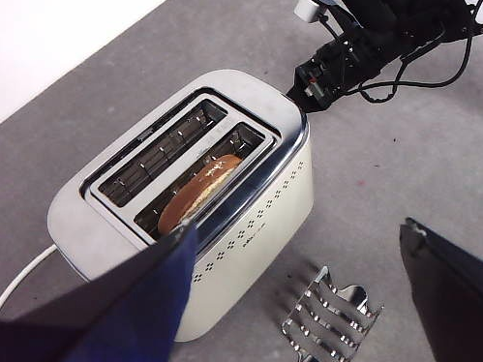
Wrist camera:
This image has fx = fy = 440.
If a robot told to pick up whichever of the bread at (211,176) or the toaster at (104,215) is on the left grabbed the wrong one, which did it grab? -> The bread
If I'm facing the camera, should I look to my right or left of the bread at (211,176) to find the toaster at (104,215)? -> Right
